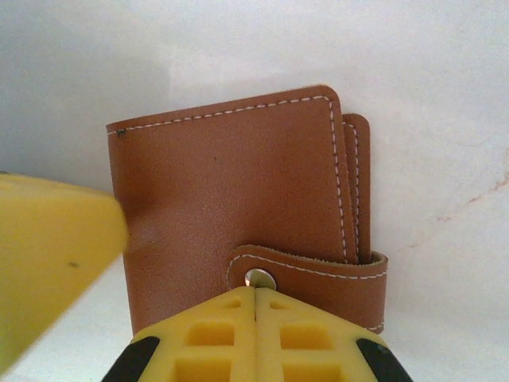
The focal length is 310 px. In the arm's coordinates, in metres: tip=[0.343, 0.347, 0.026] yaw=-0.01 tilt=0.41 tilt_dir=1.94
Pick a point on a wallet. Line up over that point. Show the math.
Wallet: pixel (231, 189)
Spot straight below the gripper: (262, 287)
Gap right in the picture ≈ -0.007 m
Gap up in the picture ≈ 0.035 m
Picture right, in the arm's axes = (cos(yaw), sin(yaw)) = (cos(-0.01), sin(-0.01)) = (1.000, -0.010)
Picture up, in the arm's axes = (-sin(yaw), cos(yaw)) = (0.010, 1.000)
Move = gap right × picture right + gap up × picture up = -0.007 × (1.000, -0.010) + 0.035 × (0.010, 1.000) = (-0.007, 0.035) m
Goal = tip + move = (0.343, 0.347) + (-0.007, 0.035) = (0.336, 0.382) m
Distance to move = √((-0.007)² + 0.035²) = 0.036 m
Lined up before moving (within 0.02 m)? 0.036 ≥ 0.02, so no
